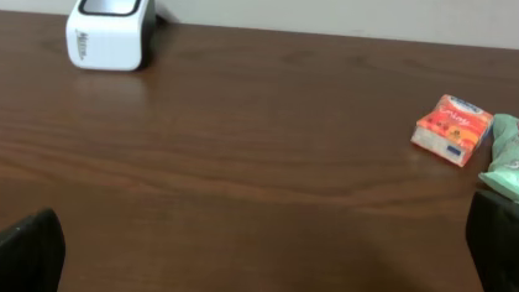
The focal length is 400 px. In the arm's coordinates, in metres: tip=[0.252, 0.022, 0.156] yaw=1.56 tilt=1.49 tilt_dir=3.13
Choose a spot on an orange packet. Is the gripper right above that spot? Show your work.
Orange packet: pixel (451, 129)
Going straight down, the gripper lands: below the picture
Gap right in the picture ≈ 0.191 m
Gap up in the picture ≈ 0.249 m
Picture right, in the arm's axes = (cos(yaw), sin(yaw)) = (cos(1.56), sin(1.56)) = (0.011, 1.000)
Picture up, in the arm's axes = (-sin(yaw), cos(yaw)) = (-1.000, 0.011)
Move = gap right × picture right + gap up × picture up = 0.191 × (0.011, 1.000) + 0.249 × (-1.000, 0.011) = (-0.247, 0.194) m
Goal = tip + move = (0.252, 0.022) + (-0.247, 0.194) = (0.005, 0.216) m
Length of the move = √((-0.247)² + 0.194²) = 0.314 m
Lined up (within 0.02 m)? 0.314 ≥ 0.02, so no
